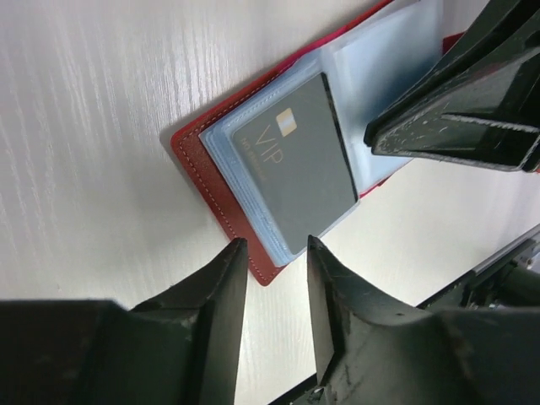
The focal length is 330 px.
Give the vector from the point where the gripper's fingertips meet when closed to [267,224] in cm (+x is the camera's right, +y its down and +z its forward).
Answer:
(-0.4, -0.8, 2.6)

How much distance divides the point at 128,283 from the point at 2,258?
4.7 cm

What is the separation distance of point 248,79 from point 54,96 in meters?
0.074

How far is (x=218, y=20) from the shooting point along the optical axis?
0.421 ft

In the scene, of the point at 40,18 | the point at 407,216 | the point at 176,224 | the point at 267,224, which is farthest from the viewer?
the point at 407,216

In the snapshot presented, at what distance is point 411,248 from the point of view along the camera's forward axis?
29.5 centimetres

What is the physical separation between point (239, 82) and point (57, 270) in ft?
0.348

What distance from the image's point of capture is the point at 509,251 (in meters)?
0.474

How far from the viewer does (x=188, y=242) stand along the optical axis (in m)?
0.157

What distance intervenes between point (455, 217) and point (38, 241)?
1.107ft

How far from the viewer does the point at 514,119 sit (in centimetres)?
16.3

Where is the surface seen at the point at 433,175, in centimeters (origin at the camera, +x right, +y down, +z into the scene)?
(13.1, -2.2, 27.0)

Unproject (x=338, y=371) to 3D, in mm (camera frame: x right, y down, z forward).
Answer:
(14, 35, 69)

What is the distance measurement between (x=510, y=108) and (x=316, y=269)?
0.137 metres

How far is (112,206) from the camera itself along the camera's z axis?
0.429 ft

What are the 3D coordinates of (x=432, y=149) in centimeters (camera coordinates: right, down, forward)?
(8.4, -2.8, 17.5)

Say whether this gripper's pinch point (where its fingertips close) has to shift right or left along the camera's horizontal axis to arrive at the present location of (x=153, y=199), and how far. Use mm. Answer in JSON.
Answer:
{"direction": "left", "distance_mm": 52}

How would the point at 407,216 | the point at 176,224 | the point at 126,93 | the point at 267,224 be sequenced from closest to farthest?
the point at 126,93 → the point at 176,224 → the point at 267,224 → the point at 407,216

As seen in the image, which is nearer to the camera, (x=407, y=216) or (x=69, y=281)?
(x=69, y=281)

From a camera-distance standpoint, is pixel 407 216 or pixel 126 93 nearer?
pixel 126 93

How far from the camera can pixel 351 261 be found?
246mm

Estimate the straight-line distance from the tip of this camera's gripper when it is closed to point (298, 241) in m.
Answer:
0.045

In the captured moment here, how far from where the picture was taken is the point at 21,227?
115 mm

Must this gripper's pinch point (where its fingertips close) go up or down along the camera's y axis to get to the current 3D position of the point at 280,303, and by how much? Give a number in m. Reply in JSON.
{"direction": "down", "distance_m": 0.047}

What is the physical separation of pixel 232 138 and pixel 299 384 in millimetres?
223

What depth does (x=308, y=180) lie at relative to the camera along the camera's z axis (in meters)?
0.178

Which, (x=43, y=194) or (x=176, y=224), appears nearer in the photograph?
(x=43, y=194)
